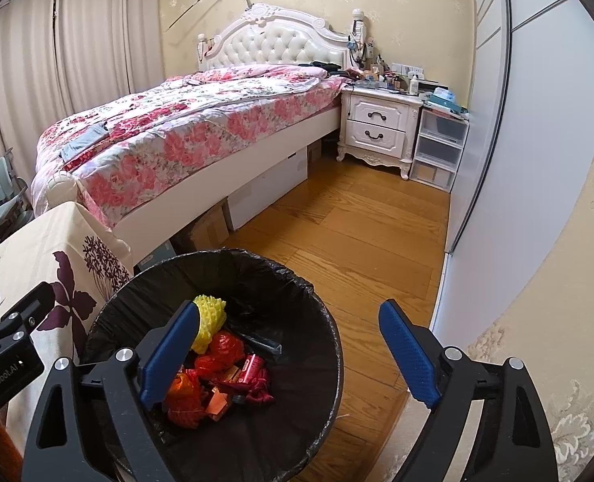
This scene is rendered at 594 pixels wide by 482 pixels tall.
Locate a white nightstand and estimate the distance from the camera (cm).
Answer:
(377, 125), 142.3 cm

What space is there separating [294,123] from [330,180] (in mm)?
491

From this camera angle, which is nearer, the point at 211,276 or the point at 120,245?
the point at 211,276

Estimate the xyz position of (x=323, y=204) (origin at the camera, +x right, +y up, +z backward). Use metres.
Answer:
(0.146, 0.200, -1.346)

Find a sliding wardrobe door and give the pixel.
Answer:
(532, 158)

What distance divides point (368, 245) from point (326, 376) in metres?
0.965

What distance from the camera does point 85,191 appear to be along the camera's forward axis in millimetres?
450

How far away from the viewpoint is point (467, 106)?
51.82 inches

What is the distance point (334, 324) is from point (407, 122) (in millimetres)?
1511

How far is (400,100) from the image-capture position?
4.078ft

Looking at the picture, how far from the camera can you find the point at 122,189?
56.3 centimetres

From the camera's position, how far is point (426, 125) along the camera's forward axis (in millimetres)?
1306

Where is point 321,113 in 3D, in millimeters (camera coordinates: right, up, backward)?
(148, 757, -1337)

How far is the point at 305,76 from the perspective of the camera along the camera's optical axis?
1.224 metres

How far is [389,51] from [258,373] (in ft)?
6.847

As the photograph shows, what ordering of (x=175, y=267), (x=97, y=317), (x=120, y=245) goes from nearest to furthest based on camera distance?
(x=97, y=317)
(x=175, y=267)
(x=120, y=245)

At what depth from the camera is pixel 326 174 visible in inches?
62.72

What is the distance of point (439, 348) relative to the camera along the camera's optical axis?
0.075 m

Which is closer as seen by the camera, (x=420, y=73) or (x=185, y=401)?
(x=185, y=401)
